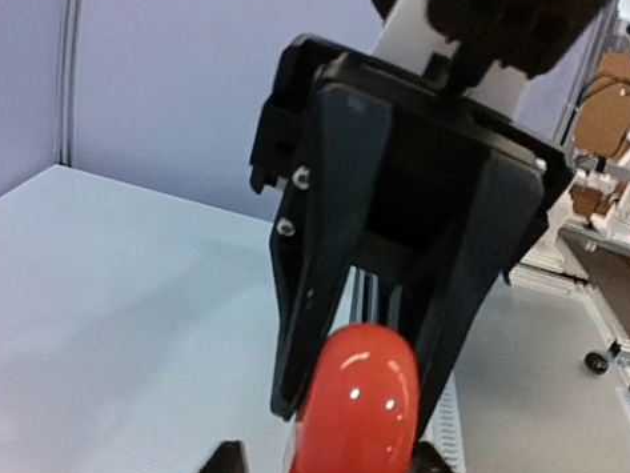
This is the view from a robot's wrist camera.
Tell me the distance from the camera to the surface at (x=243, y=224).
The surface at (x=243, y=224) sits about 86.3 cm away.
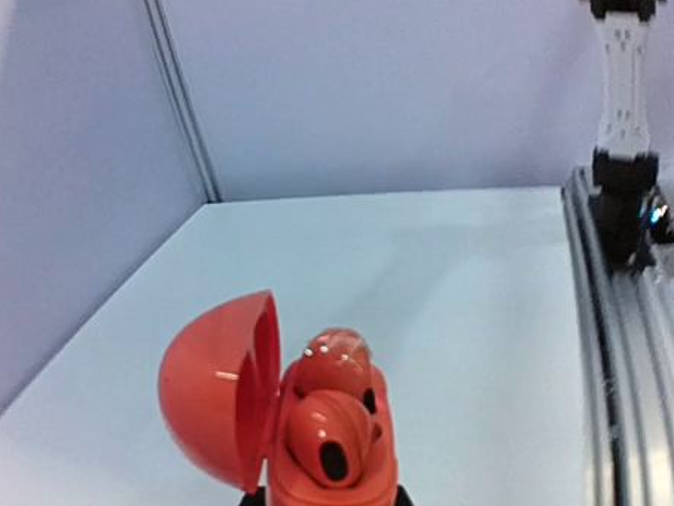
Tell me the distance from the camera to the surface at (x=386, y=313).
The surface at (x=386, y=313) sits about 61.1 cm away.
